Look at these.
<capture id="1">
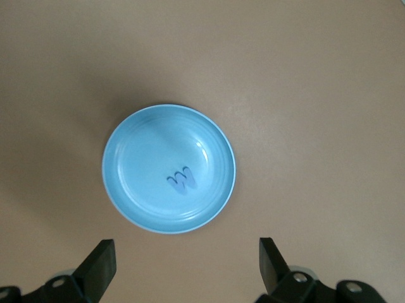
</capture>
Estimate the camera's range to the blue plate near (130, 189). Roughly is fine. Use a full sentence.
Measured from the camera, the blue plate near (130, 189) is 38 centimeters away.
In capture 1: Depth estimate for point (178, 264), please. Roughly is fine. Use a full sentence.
The range from the camera to point (178, 264) is 42 centimeters.
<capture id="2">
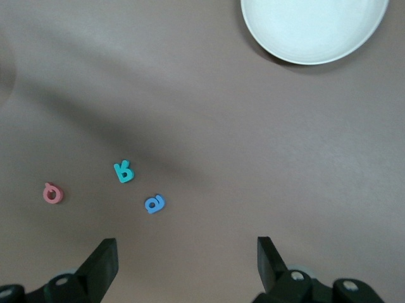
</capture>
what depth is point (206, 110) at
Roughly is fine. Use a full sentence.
Looking through the camera, point (206, 110) is about 39 centimeters away.
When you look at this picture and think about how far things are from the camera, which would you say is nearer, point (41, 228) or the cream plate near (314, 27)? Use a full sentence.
Between the cream plate near (314, 27) and point (41, 228), the nearer to the camera turns out to be the cream plate near (314, 27).
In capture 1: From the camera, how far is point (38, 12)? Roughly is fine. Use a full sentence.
The camera is separated from point (38, 12) by 34 centimeters.
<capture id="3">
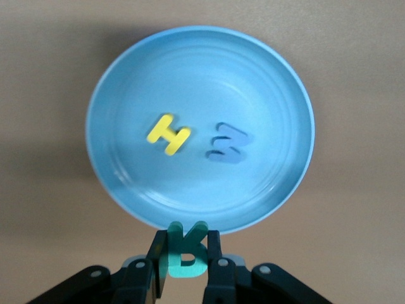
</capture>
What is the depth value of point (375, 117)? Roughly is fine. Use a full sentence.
From the lens, point (375, 117) is about 23 centimeters away.
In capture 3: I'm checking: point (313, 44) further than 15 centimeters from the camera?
yep
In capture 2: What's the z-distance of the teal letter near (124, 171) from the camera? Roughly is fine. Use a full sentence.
The distance from the camera to the teal letter near (124, 171) comes out to 41 centimeters.
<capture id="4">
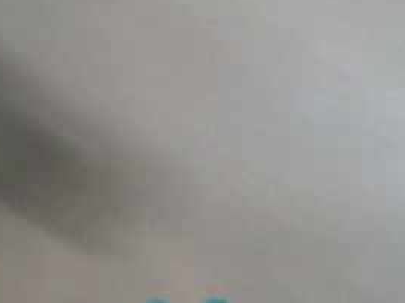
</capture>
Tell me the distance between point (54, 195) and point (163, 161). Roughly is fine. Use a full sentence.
The distance separating point (54, 195) and point (163, 161) is roughly 5 centimeters.
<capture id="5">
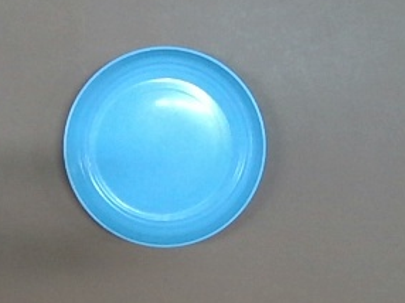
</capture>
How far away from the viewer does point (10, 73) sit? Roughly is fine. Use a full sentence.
From where the picture was taken, point (10, 73) is about 54 centimeters away.
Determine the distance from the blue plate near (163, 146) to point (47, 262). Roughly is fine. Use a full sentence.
Point (47, 262) lies at a distance from the blue plate near (163, 146) of about 17 centimeters.
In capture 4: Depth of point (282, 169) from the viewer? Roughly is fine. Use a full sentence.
Point (282, 169) appears at a camera distance of 26 centimeters.
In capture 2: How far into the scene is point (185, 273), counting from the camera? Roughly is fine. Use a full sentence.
Point (185, 273) has a depth from the camera of 42 centimeters.
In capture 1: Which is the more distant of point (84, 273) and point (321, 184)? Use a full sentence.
For point (84, 273) versus point (321, 184), the deeper object is point (321, 184).
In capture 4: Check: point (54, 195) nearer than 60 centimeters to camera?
yep
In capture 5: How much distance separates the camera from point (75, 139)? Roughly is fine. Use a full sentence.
Measured from the camera, point (75, 139) is 53 centimeters away.
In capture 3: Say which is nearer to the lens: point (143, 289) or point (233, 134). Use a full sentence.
Looking at point (143, 289) and point (233, 134), the camera sits closer to point (143, 289).
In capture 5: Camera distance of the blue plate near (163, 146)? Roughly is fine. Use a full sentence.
Looking through the camera, the blue plate near (163, 146) is about 55 centimeters away.
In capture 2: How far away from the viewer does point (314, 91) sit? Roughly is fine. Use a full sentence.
From where the picture was taken, point (314, 91) is about 37 centimeters away.
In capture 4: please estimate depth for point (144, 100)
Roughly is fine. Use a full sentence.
The camera depth at point (144, 100) is 25 centimeters.
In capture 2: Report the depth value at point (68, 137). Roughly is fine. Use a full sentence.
The distance from the camera to point (68, 137) is 43 centimeters.
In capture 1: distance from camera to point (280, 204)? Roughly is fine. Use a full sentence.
The camera sees point (280, 204) at a depth of 40 centimeters.
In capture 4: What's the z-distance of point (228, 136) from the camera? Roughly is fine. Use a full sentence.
The distance from the camera to point (228, 136) comes out to 26 centimeters.
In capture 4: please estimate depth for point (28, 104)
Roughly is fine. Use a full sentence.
The z-distance from the camera to point (28, 104) is 25 centimeters.
